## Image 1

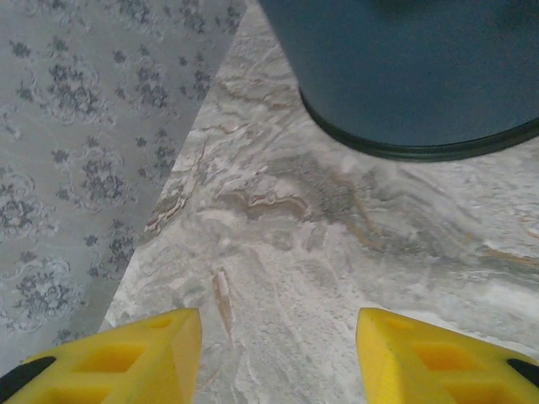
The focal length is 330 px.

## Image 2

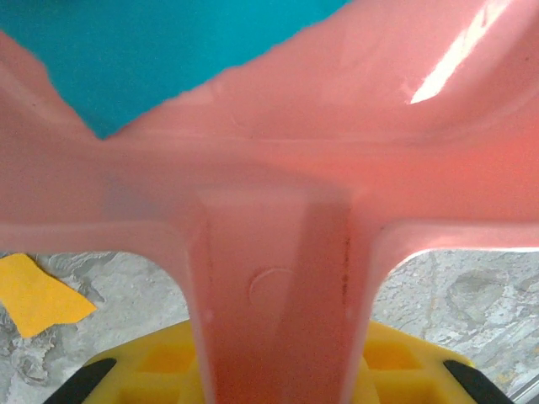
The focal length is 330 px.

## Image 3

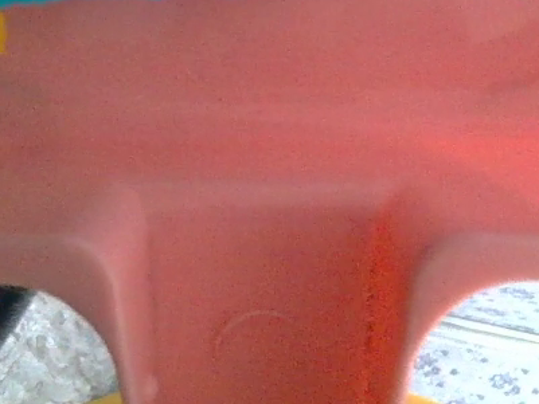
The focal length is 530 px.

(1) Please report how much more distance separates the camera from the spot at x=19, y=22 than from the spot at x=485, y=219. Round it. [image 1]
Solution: ~5 cm
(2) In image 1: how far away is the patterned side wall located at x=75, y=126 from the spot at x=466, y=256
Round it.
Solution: ~32 cm
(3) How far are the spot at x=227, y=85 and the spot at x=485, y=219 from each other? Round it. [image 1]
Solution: ~27 cm
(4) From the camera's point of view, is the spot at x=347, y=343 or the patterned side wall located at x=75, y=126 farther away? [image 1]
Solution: the patterned side wall located at x=75, y=126
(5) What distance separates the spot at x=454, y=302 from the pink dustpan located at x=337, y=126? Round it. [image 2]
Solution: ~16 cm
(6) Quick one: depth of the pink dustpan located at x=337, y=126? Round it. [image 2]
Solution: ~7 cm
